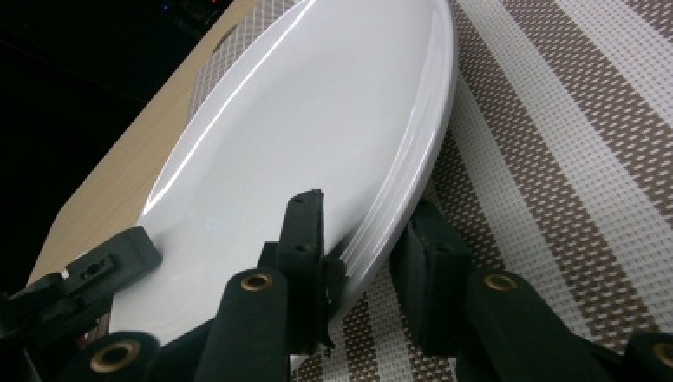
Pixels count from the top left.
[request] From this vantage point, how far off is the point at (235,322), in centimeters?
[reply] Its depth is about 5.7 centimeters.
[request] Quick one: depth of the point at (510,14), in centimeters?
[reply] 13.6 centimeters from the camera.
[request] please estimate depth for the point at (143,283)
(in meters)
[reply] It's 0.195 meters away.
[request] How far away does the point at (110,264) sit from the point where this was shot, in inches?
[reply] Estimated at 7.2 inches.
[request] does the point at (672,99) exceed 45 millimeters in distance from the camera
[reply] yes
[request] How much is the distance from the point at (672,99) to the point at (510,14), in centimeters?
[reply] Roughly 6.3 centimeters.
